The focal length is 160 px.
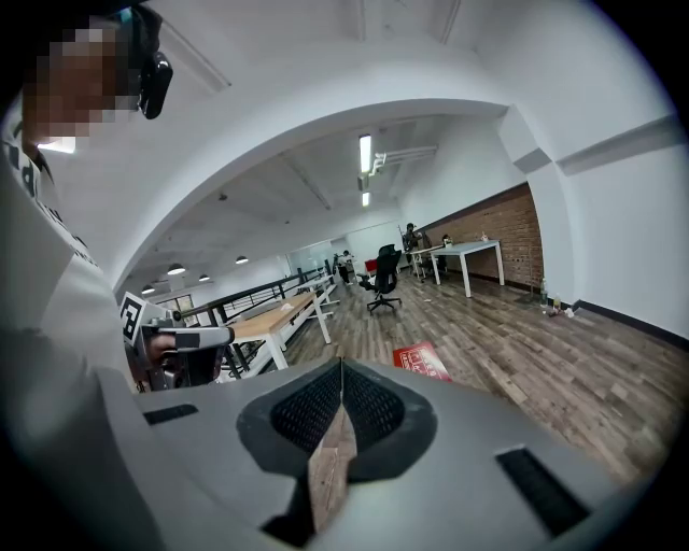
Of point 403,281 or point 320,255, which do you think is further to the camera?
point 320,255

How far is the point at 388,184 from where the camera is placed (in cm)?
476.1

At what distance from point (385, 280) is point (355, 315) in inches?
34.66

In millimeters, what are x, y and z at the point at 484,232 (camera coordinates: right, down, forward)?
(2435, -830, 2233)

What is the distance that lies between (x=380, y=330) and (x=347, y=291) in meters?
3.419

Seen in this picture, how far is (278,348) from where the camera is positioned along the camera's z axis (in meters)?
1.002

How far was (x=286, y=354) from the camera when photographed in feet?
6.890

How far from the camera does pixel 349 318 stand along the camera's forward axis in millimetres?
2917

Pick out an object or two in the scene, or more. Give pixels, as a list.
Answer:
- brown wooden floor (538,366)

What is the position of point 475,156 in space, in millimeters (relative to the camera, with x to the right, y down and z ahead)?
(1961, -1859, 1675)

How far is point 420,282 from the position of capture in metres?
3.861

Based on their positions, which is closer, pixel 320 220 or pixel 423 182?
pixel 423 182

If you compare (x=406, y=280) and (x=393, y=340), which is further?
(x=406, y=280)

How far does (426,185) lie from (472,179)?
67.42 inches

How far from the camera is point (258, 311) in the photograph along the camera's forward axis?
1490 mm

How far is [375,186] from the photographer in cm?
479.8

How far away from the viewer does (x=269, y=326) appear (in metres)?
0.972

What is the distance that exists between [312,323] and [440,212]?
12.554ft
